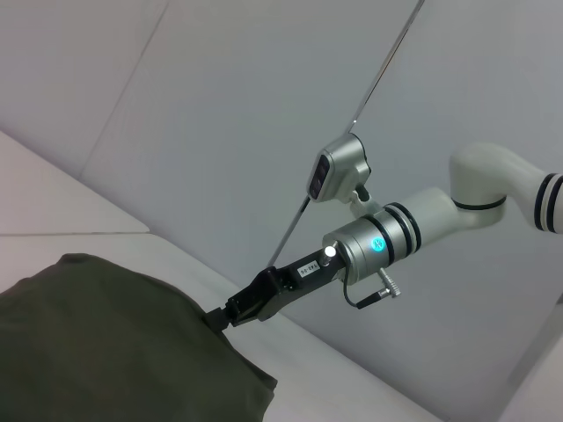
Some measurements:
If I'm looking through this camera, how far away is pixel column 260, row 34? Looks like 88.1 centimeters.
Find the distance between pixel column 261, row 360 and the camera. It's roughly 63.3 centimeters from the lens.
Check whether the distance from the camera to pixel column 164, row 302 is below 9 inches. No
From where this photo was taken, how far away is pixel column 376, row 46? It's about 83.1 centimeters away.
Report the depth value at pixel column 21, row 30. Roughly 98.9 centimeters from the viewpoint.
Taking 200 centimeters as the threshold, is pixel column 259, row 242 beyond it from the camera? No
